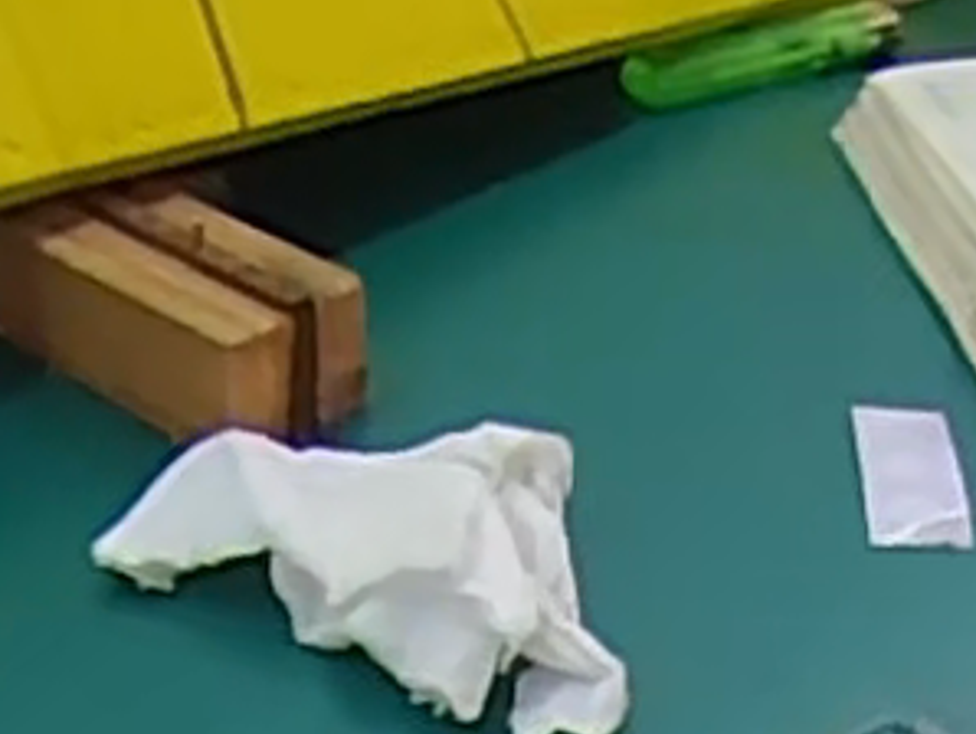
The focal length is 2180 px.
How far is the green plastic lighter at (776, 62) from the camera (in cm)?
56.7
